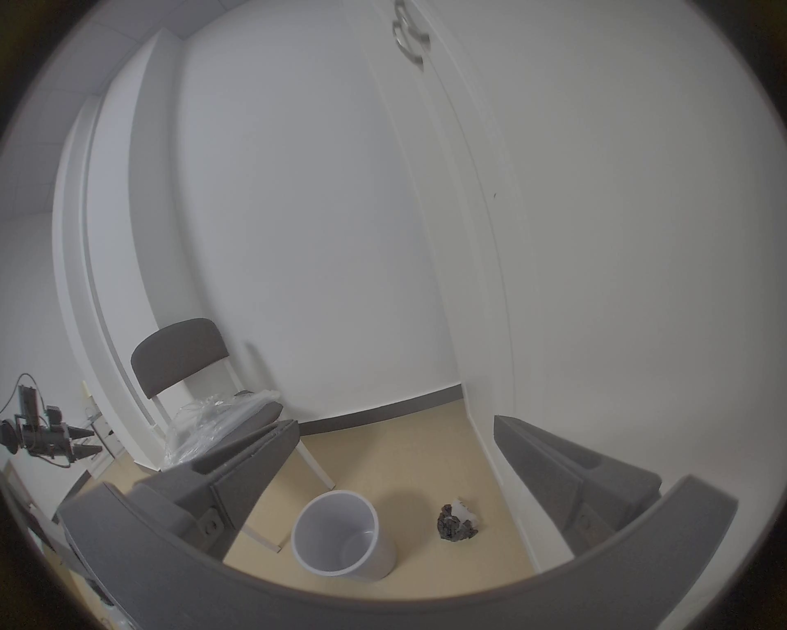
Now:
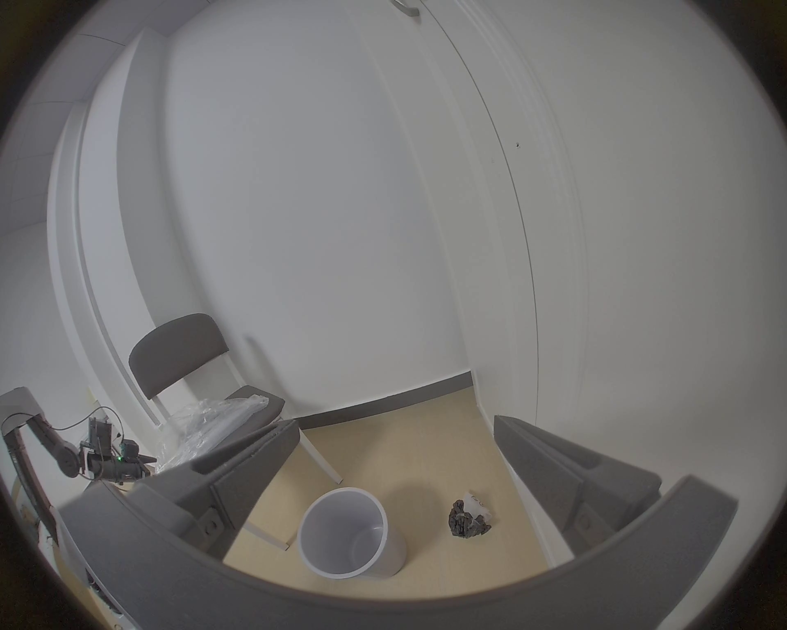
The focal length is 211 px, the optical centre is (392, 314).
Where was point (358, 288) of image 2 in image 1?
[357, 302]
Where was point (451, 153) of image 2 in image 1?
[445, 188]
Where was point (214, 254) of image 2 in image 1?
[219, 261]
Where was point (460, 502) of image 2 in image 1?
[448, 506]
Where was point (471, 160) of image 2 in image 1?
[460, 197]
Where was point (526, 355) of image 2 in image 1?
[505, 368]
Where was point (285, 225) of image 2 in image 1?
[289, 239]
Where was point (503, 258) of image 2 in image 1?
[485, 283]
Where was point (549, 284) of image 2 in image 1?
[519, 309]
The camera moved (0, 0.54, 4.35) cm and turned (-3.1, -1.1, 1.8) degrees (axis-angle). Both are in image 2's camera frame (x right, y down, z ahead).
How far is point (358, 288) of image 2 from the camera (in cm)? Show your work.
In image 1: (357, 302)
Lens distortion: small
Corrected for the turn = (357, 302) rotated by (3.1, 1.1, -1.8) degrees = (360, 292)
Disparity in y = 292 - 288 = 4 px, too small to triangulate
Depth ≈ 79.7 cm
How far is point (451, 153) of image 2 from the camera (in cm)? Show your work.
In image 1: (445, 188)
Lens distortion: too large to triangulate
Depth ≈ 25.2 cm
